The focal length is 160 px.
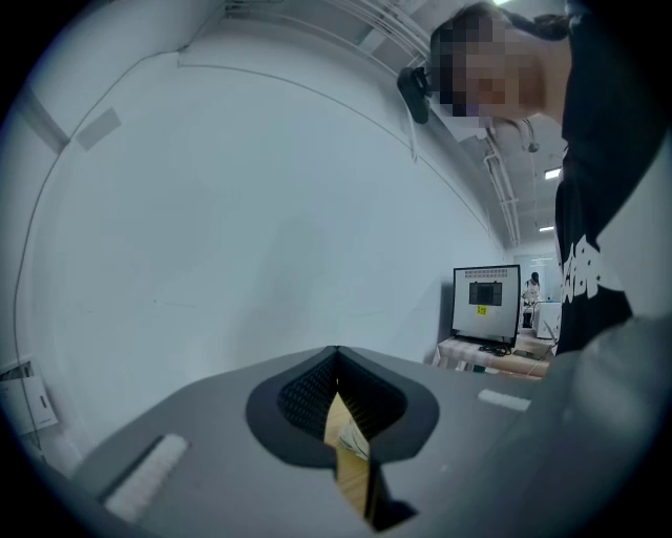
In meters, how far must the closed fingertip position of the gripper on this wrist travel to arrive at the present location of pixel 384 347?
0.725

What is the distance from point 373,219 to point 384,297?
1.238ft

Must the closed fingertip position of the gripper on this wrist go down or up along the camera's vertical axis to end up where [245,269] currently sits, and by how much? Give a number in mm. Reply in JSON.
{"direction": "up", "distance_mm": 51}

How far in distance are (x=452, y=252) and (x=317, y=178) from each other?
121.5 cm

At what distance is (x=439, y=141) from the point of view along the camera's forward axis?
1.403 meters

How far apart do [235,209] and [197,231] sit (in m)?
0.136

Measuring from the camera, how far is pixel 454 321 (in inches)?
34.44

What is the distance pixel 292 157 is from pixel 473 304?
1.237 meters

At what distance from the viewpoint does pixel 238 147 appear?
1.443ft

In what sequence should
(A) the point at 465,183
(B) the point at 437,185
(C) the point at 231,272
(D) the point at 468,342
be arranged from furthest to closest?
(A) the point at 465,183
(B) the point at 437,185
(D) the point at 468,342
(C) the point at 231,272

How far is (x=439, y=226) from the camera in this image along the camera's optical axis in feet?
3.493

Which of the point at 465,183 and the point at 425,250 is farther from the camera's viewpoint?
the point at 465,183

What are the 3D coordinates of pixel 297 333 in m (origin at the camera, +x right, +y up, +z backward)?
(-0.132, -0.224, -0.515)

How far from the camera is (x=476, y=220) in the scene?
68.45 inches

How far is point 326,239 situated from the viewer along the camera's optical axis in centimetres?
59.3

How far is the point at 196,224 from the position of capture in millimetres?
381

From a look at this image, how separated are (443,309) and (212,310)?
4.409ft

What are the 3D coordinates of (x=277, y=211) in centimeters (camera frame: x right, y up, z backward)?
(-20.0, 19.6, -50.9)

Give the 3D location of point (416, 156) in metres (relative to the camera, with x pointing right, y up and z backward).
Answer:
(0.609, 0.854, -0.976)

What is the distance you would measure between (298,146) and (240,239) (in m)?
0.452

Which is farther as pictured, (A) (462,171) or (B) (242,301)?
(A) (462,171)

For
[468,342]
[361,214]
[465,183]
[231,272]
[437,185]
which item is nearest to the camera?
[231,272]

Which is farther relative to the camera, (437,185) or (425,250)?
(437,185)

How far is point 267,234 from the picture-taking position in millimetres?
490

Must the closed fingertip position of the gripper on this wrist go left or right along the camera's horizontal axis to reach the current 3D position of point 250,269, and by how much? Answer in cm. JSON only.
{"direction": "left", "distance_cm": 27.4}

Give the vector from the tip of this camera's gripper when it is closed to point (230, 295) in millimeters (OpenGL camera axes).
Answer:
(-325, -29, -313)

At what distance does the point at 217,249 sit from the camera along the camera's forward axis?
41.3 cm
